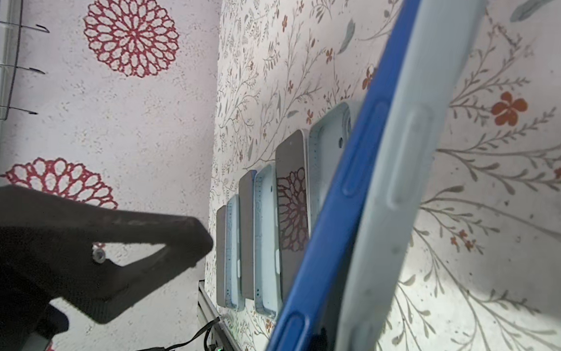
Question: Depth-wise, how much farther is the point at [78, 184] than the point at [418, 321]?
(A) 38.2 cm
(B) 56.2 cm
Answer: B

Question: How much distance separates the camera from the point at [310, 330]?
(A) 13.6 cm
(B) 6.3 cm
Answer: B

Question: The point at [12, 172] or the point at [507, 71]: which one is farther away from the camera?
(A) the point at [507, 71]
(B) the point at [12, 172]
Answer: B

Question: Guess how far the point at [522, 93] is from the lens.
(A) 6.2 cm
(B) 11.5 cm
(C) 21.3 cm
Answer: B

Question: Give me the depth of the point at [162, 309].
(A) 77.7 cm
(B) 269.5 cm
(C) 144.7 cm
Answer: A

